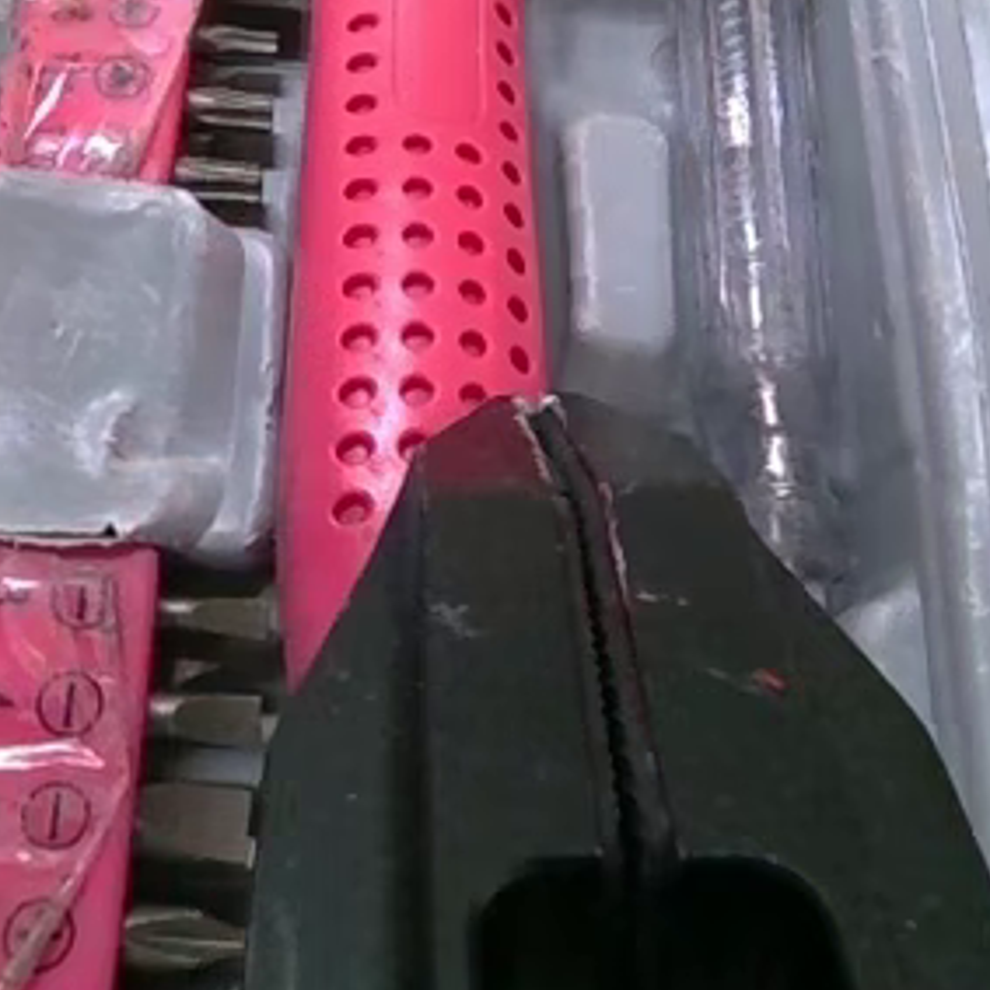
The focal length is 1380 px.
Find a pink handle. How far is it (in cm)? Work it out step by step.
Pixel: (418, 306)
Opposite edges: (303, 220), (534, 230)
Span in pixels = √((534 − 303)² + (230 − 220)²) = 231 px
Actual span ≈ 2.0 cm
Depth = focal length × actual span ÷ span in pixels = 1380 × 2.0 ÷ 231 = 11.9 cm
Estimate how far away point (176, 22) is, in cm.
12.4
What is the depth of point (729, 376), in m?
0.119
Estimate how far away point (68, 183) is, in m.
0.116
